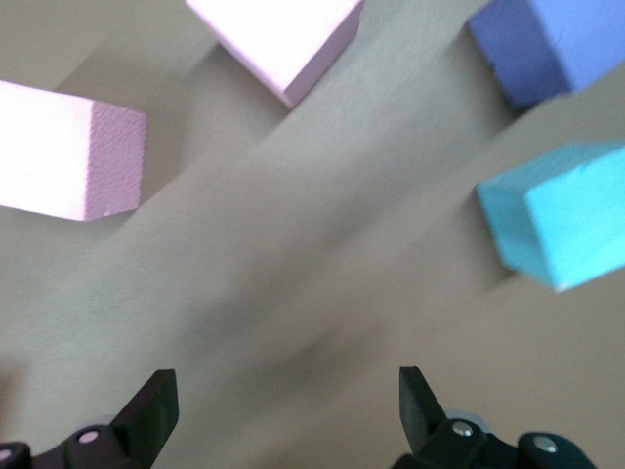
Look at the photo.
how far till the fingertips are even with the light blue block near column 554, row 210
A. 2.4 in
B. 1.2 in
B
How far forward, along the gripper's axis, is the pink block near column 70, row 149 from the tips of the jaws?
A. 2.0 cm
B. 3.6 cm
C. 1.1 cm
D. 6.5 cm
B
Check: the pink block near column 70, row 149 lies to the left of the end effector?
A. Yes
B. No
A
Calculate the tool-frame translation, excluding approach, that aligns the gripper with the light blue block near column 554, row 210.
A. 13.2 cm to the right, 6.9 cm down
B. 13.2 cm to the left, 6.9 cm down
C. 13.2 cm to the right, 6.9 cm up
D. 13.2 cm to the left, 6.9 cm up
C
